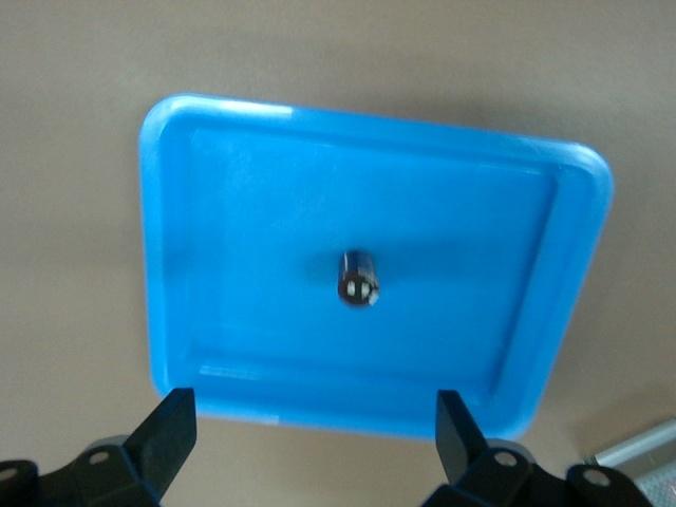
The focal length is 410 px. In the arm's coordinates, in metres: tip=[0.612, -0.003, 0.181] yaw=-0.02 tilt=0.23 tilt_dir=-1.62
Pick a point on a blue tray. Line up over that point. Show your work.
Blue tray: at (477, 224)
Spot straight below the gripper: (329, 262)
Gap right in the image ≈ 0.119 m
Gap up in the image ≈ 0.031 m
Image right, in the arm's axes = (cos(yaw), sin(yaw)) = (cos(-0.02), sin(-0.02)) = (1.000, -0.020)
Image up, in the arm's axes = (-sin(yaw), cos(yaw)) = (0.020, 1.000)
Move = gap right × image right + gap up × image up = 0.119 × (1.000, -0.020) + 0.031 × (0.020, 1.000) = (0.120, 0.029) m
Goal = tip + move = (0.612, -0.003) + (0.120, 0.029) = (0.732, 0.026) m
Distance to move = √(0.120² + 0.029²) = 0.123 m
Lined up already (within 0.02 m)? 0.123 ≥ 0.02, so no
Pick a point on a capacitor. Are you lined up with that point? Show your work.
Capacitor: at (357, 280)
Spot straight below the gripper: (329, 262)
Gap right in the image ≈ 0.021 m
Gap up in the image ≈ 0.004 m
Image right, in the arm's axes = (cos(yaw), sin(yaw)) = (cos(-0.02), sin(-0.02)) = (1.000, -0.020)
Image up, in the arm's axes = (-sin(yaw), cos(yaw)) = (0.020, 1.000)
Move = gap right × image right + gap up × image up = 0.021 × (1.000, -0.020) + 0.004 × (0.020, 1.000) = (0.021, 0.004) m
Goal = tip + move = (0.612, -0.003) + (0.021, 0.004) = (0.633, 0.001) m
Distance to move = √(0.021² + 0.004²) = 0.021 m
Lined up (within 0.02 m)? 0.021 ≥ 0.02, so no
